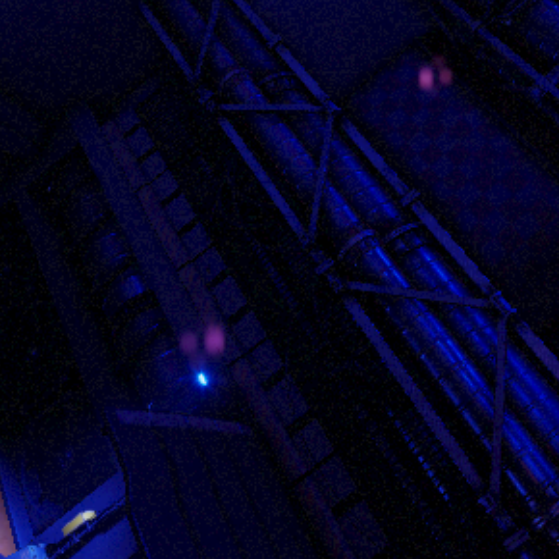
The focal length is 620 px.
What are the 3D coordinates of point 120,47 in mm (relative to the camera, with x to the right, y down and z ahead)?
(-4189, -6253, 16118)

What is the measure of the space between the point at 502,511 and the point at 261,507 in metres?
3.58

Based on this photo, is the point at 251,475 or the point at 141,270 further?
the point at 141,270

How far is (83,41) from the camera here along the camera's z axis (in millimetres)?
15508

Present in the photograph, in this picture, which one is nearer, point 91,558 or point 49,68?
point 91,558

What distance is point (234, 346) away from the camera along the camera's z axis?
12940 mm

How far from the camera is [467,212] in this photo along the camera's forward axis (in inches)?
590

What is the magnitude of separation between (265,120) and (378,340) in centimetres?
515

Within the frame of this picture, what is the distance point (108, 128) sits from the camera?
16231mm

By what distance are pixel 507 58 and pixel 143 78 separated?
32.7 ft

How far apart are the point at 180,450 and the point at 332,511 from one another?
3519 millimetres

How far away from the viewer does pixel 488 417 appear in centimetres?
920

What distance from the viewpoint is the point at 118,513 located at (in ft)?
42.6

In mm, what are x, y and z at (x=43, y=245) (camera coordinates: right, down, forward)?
(-5769, -973, 15921)

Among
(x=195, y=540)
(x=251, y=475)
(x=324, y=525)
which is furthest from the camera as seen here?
(x=324, y=525)

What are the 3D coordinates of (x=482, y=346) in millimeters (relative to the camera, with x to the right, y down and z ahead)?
(3463, 1061, 10394)

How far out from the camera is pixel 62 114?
670 inches

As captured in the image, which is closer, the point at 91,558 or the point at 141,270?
the point at 91,558

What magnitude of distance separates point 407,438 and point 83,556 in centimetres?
657

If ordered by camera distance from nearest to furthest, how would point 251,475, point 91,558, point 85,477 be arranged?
point 251,475 < point 91,558 < point 85,477

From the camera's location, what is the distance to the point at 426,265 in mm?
11214

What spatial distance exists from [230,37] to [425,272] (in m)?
7.91

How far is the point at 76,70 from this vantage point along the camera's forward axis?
16.1 m
